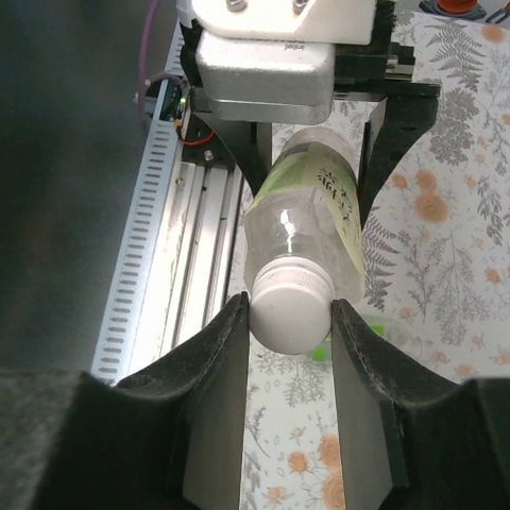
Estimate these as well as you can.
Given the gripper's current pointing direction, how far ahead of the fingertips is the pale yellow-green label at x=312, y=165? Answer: Around 8.3 centimeters.
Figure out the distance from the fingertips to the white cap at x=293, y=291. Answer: Around 1.4 centimeters.
